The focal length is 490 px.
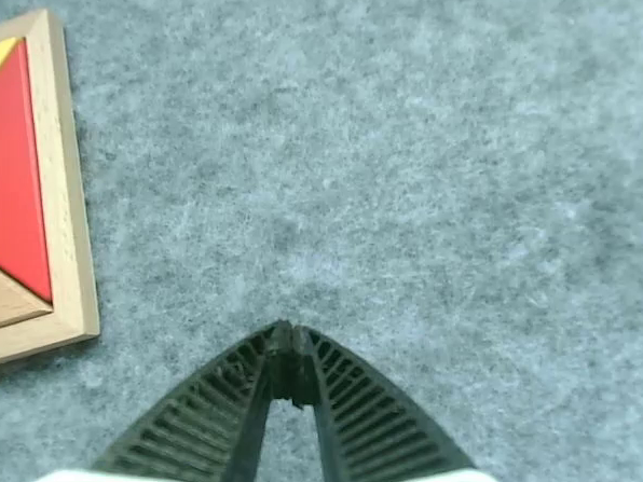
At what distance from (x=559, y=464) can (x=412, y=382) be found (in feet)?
0.14

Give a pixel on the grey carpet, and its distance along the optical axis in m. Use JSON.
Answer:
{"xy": [422, 147], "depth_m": 0.145}

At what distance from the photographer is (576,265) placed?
0.13 metres

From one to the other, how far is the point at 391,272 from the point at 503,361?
0.04 m

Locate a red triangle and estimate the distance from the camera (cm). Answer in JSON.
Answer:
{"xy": [5, 167], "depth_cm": 16.2}

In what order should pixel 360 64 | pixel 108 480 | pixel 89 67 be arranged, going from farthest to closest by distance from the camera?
pixel 89 67, pixel 360 64, pixel 108 480

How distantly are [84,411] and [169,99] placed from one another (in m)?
0.10

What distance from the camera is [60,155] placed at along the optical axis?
159 millimetres

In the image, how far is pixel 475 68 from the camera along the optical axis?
0.483 feet

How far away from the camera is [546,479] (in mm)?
124

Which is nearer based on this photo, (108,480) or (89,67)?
(108,480)

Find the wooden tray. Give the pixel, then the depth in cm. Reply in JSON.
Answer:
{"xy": [63, 200], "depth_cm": 15.6}

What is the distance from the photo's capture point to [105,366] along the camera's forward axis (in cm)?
15.1

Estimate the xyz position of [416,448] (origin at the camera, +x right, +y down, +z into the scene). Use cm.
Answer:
(1.7, 3.6, 8.5)

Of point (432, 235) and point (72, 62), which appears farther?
point (72, 62)

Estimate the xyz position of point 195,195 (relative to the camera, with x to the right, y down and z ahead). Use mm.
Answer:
(-41, -15, 157)

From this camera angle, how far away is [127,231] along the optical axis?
0.16 meters

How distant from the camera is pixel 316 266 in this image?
5.67 inches

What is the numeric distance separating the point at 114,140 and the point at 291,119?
63mm

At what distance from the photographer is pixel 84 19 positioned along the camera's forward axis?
18.2 cm
